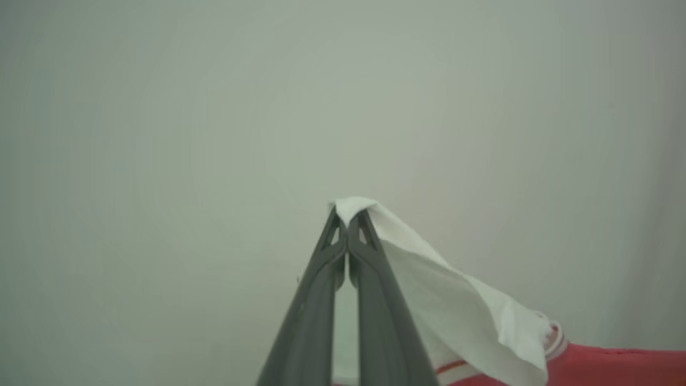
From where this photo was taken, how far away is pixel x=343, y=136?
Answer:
~13.8in.
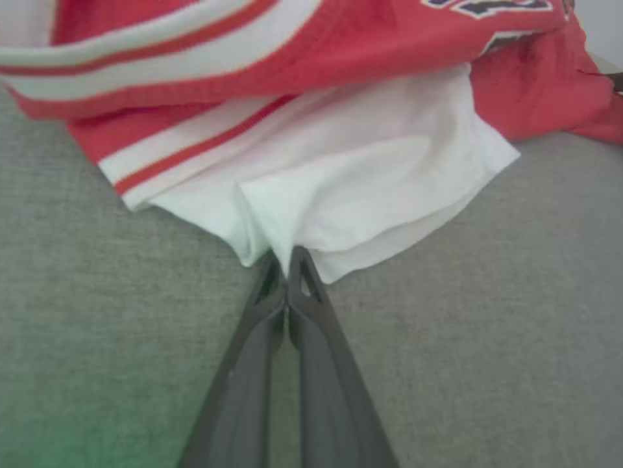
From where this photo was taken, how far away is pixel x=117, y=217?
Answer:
~3.2in.
